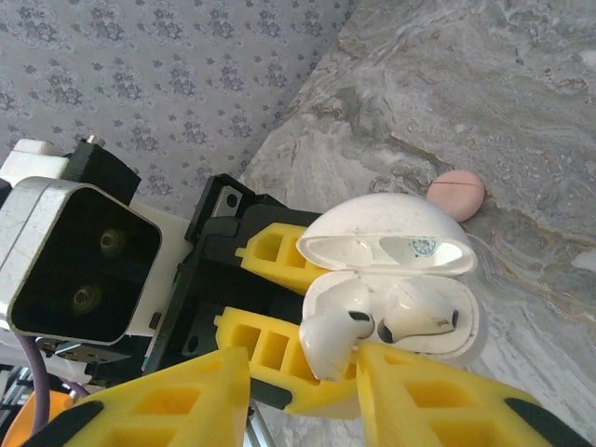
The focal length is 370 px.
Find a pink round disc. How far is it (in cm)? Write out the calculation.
Pixel: (456, 191)
Opposite edges: (437, 177), (479, 207)
Apparent span = √((479 - 437)² + (207 - 177)²) = 52 px
Real span ≈ 4.7 cm
Distance = focal length · real span / apparent span = 370 · 4.7 / 52 = 33.4 cm
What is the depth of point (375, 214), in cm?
9.0
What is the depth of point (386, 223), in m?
0.088
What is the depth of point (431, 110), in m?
0.405
